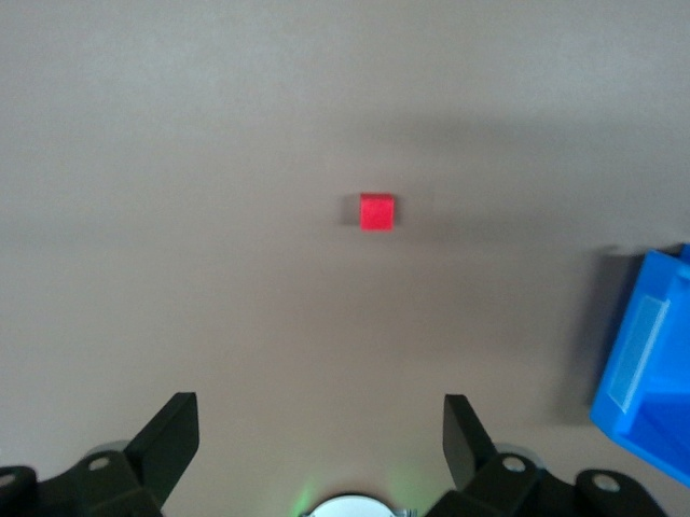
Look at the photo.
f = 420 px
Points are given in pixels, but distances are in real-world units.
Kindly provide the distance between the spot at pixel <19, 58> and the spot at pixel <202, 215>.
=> Roughly 9.2 in in a straight line.
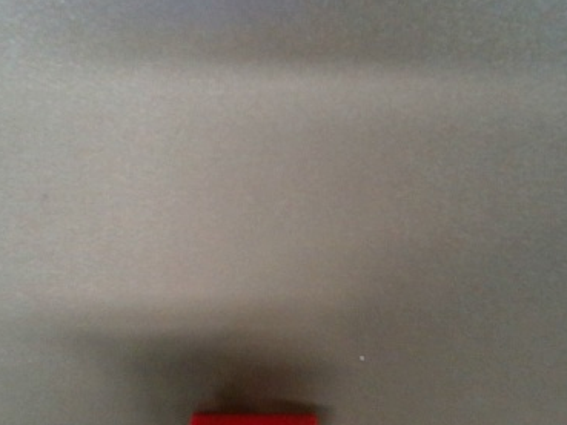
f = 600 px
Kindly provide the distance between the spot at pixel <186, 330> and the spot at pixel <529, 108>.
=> Roughly 3.7 in in a straight line.
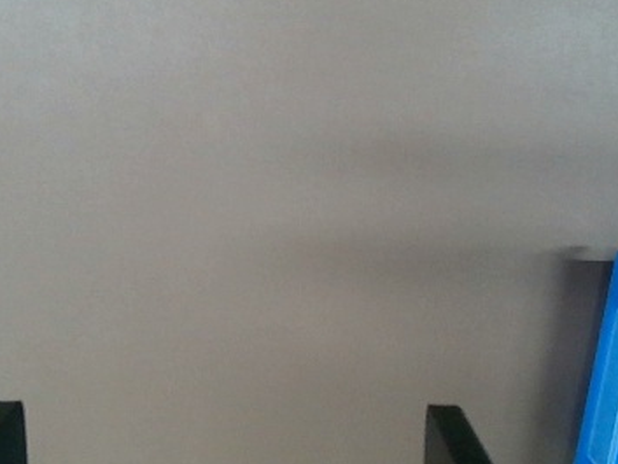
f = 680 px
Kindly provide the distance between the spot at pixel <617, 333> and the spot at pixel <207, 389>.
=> Roughly 14.9 in in a straight line.
